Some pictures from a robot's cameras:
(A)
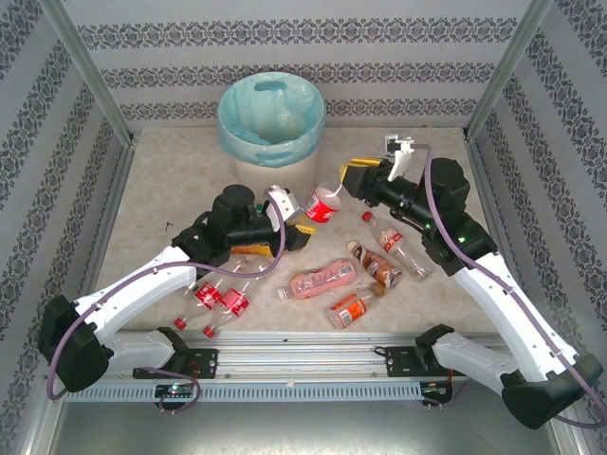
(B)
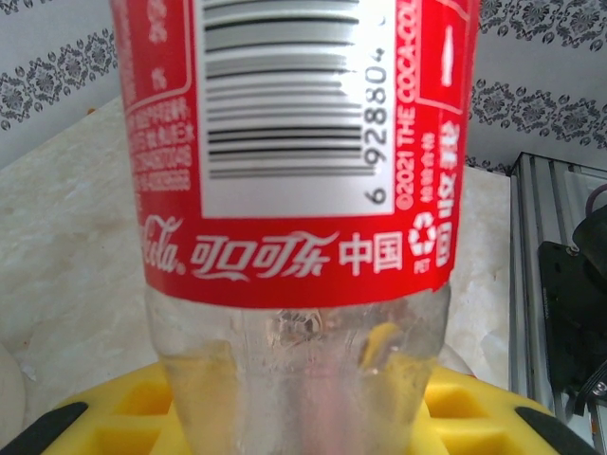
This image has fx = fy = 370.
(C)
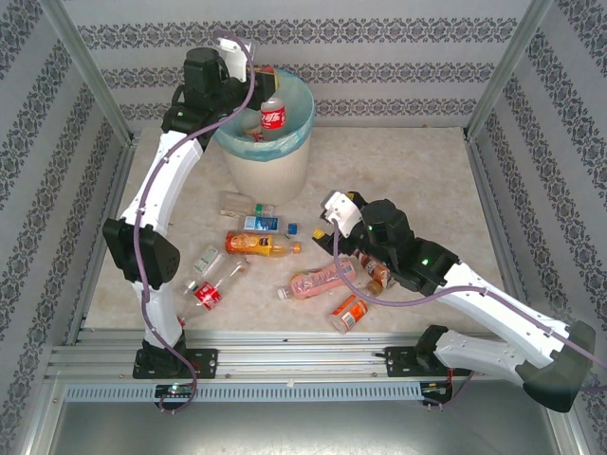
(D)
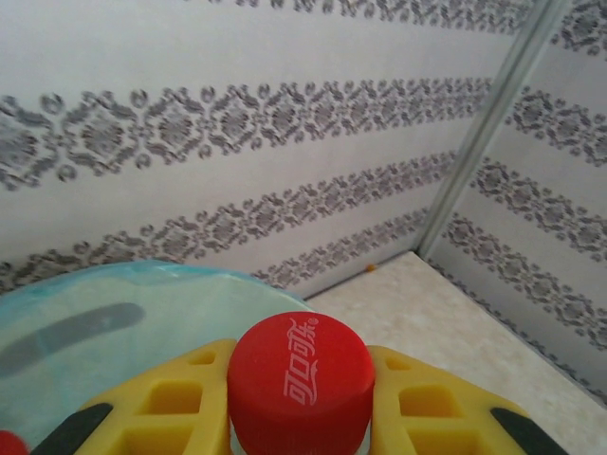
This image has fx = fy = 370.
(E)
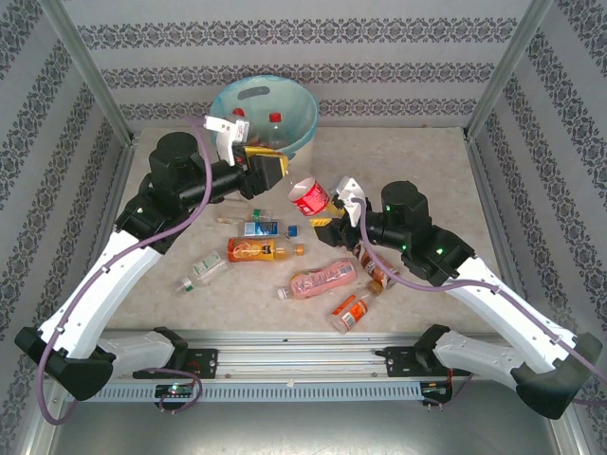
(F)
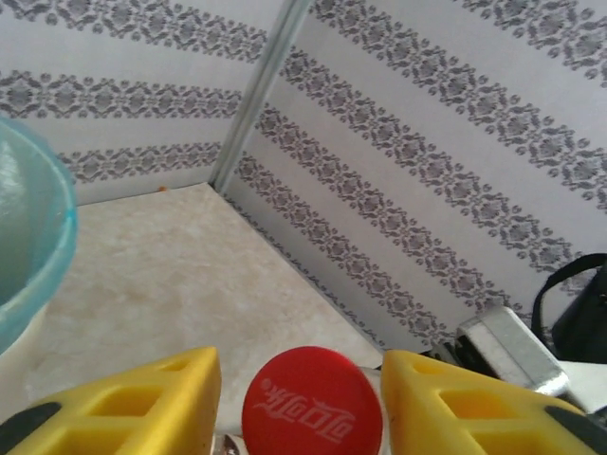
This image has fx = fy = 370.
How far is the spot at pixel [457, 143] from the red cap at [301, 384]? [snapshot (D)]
72 centimetres
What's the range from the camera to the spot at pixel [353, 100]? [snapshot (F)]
73 centimetres
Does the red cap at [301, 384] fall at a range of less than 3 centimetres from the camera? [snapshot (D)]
no
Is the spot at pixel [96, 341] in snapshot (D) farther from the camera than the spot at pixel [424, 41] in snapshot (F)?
no
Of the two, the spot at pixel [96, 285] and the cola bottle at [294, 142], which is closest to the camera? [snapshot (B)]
the cola bottle at [294, 142]
